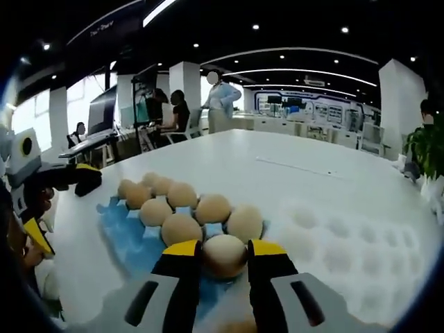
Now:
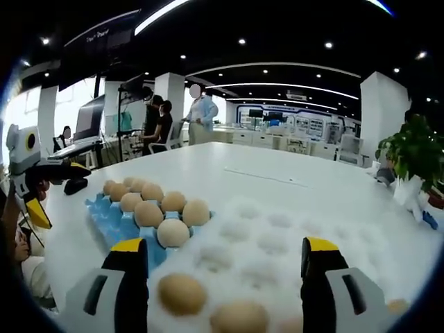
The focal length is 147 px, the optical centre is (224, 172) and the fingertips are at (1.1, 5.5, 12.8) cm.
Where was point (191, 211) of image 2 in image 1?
[241, 223]
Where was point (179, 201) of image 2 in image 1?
[221, 208]
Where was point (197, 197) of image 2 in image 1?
[244, 200]
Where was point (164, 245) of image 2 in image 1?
[214, 278]
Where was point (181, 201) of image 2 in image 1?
[224, 208]
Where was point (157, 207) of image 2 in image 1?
[191, 219]
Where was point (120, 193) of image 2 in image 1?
[139, 196]
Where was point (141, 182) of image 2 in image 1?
[166, 181]
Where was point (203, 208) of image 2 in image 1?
[256, 217]
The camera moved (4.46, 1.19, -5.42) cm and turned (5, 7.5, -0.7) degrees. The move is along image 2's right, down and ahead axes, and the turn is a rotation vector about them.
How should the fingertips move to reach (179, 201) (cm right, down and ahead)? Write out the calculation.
In image 1: (221, 208)
Lens distortion: too large to triangulate
Depth by eye ≈ 21.3 cm
Right of the camera ≈ -6.9 cm
Down from the camera ≈ 4.5 cm
From the fingertips = (right, down, depth) - fingertips = (-6.9, 4.5, 21.3) - (1.1, 5.5, 12.8) = (-8.0, -1.0, 8.5) cm
Would the fingertips close on that exact spot? no
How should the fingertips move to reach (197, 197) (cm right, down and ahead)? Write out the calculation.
In image 1: (244, 200)
Lens distortion: too large to triangulate
Depth by eye ≈ 32.5 cm
Right of the camera ≈ -6.1 cm
Down from the camera ≈ 5.7 cm
From the fingertips = (right, down, depth) - fingertips = (-6.1, 5.7, 32.5) - (1.1, 5.5, 12.8) = (-7.2, 0.2, 19.7) cm
Would the fingertips close on that exact spot? no
